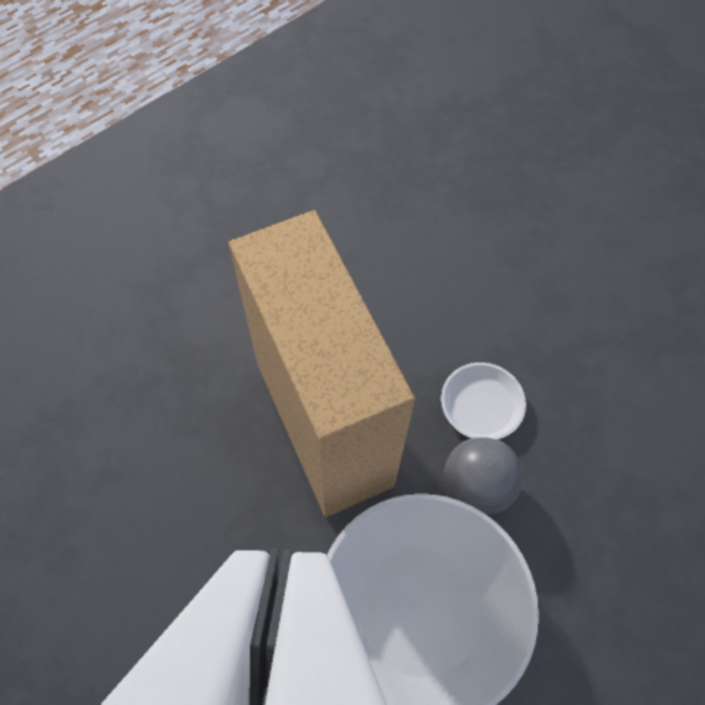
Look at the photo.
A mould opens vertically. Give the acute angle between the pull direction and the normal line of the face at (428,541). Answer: 43 deg
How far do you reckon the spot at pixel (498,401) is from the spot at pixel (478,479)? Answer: 99 millimeters
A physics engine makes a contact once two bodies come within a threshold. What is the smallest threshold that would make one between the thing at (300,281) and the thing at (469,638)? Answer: 16 millimeters
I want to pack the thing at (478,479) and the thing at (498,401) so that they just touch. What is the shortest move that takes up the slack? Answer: 9 millimeters
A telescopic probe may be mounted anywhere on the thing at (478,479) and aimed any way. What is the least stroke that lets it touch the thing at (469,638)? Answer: 4 millimeters
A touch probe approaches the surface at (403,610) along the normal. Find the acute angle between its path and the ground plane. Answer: 90 deg
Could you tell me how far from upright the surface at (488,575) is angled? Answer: 42 deg
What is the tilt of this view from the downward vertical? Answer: 26 deg
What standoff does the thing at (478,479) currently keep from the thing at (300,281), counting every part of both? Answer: 35 millimeters
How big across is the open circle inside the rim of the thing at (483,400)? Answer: 62 millimeters
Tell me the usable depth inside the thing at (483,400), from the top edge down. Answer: 9 millimeters
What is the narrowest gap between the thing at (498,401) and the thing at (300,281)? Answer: 60 millimeters
